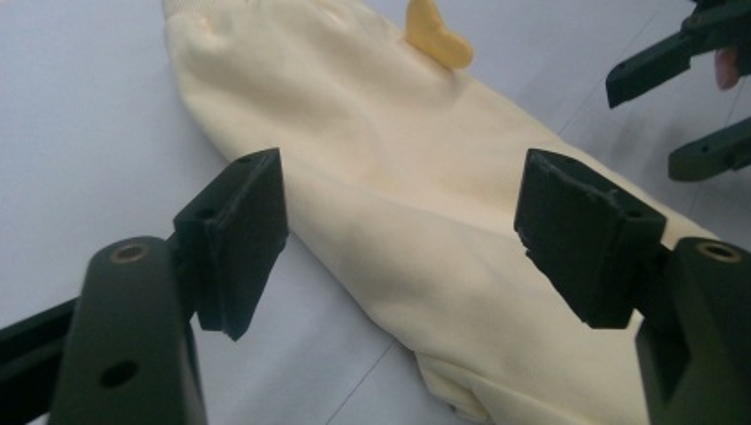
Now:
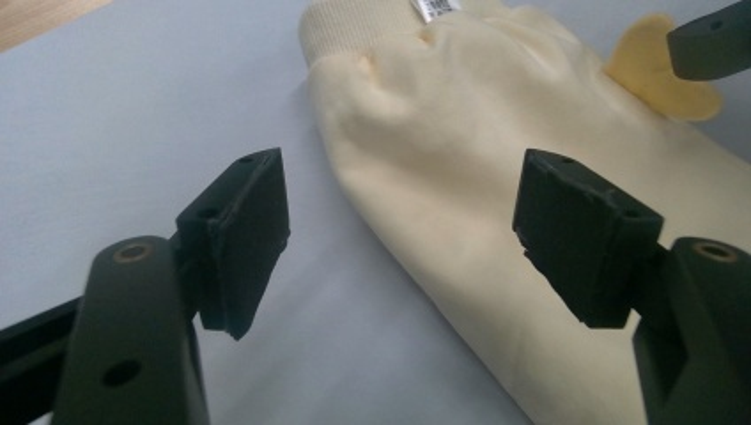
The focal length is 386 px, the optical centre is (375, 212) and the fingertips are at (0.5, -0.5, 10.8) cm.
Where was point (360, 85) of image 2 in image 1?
[196, 32]
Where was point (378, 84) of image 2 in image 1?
[211, 32]
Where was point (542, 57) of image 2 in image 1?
[337, 17]
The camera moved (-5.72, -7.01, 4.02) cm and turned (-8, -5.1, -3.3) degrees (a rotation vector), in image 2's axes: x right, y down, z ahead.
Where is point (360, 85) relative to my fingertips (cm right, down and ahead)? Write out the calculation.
Same point in image 1: (196, 32)
Lens distortion: small
Corrected for the turn = (196, 32) rotated by (8, 5.1, 3.3) degrees = (236, -40)
Parallax in y = -40 - 85 = -125 px
Pixels from centre = -40 - 212 = -252 px
Depth = (focal length · move down - pixels from centre · move ahead) / parallax = (386 · (-7.01) - (-252) · 4.02) / (-125) = (-2705.86 - (-1013.04)) / (-125) = -1692.82 / (-125) = 13.5 cm
Right of the camera = (x - centre x) · depth / focal length = (360 - 375) · 13.5 / 386 = -0.5 cm
Down from the camera = (y - centre y) · depth / focal length = (85 - 212) · 13.5 / 386 = -4.4 cm
From the fingertips = (right, down, depth) - fingertips = (-0.5, -4.4, 13.5) - (0.5, -0.5, 10.8) = (-1.0, -3.9, 2.7) cm
Between the fingers? no
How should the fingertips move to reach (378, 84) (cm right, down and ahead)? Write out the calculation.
Same point in image 1: (211, 32)
Lens distortion: small
Corrected for the turn = (211, 32) rotated by (8, 5.1, 3.3) degrees = (251, -40)
Parallax in x = 251 - 378 = -127 px
Pixels from centre = 251 - 375 = -124 px
Depth = (focal length · move right - pixels from centre · move ahead) / parallax = (386 · (-5.72) - (-124) · 4.02) / (-127) = (-2207.92 - (-498.48)) / (-127) = -1709.44 / (-127) = 13.5 cm
Right of the camera = (x - centre x) · depth / focal length = (378 - 375) · 13.5 / 386 = 0.1 cm
Down from the camera = (y - centre y) · depth / focal length = (84 - 212) · 13.5 / 386 = -4.5 cm
From the fingertips = (right, down, depth) - fingertips = (0.1, -4.5, 13.5) - (0.5, -0.5, 10.8) = (-0.4, -4.0, 2.7) cm
Between the fingers? no
